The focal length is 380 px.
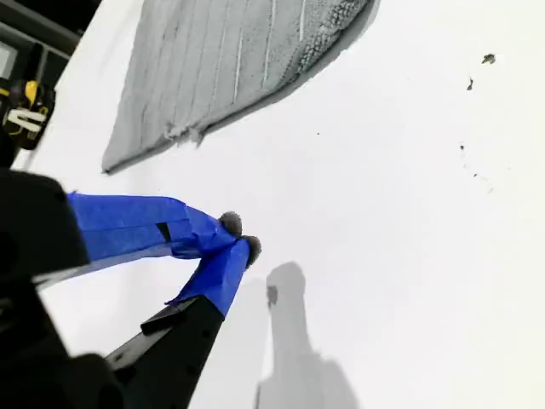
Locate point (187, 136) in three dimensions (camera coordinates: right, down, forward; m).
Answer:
(-0.058, -0.045, 0.255)

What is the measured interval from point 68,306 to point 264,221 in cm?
23.8

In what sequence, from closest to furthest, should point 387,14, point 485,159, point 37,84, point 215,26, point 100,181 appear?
point 485,159
point 387,14
point 215,26
point 100,181
point 37,84

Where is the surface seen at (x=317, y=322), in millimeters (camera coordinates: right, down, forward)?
(15, 43, 141)

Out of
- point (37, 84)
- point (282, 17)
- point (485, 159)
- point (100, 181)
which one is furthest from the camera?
point (37, 84)

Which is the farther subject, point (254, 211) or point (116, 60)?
point (116, 60)

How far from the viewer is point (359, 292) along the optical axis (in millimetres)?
132

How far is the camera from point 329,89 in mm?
168

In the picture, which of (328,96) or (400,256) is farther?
(328,96)

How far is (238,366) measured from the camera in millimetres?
163

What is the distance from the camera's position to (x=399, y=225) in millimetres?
128

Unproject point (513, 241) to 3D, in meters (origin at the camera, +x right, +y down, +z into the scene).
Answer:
(0.063, 0.010, 0.103)

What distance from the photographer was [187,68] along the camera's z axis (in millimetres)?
276

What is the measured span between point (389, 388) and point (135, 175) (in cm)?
24.8

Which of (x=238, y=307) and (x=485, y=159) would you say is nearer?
(x=485, y=159)

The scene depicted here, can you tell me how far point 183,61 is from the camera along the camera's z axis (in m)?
0.284

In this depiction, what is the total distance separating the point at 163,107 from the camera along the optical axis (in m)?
0.288

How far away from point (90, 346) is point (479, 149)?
273 millimetres

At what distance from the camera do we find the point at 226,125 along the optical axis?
22.3 cm

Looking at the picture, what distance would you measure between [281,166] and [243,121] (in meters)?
0.048

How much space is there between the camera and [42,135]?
0.650m

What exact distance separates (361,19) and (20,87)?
0.673 meters
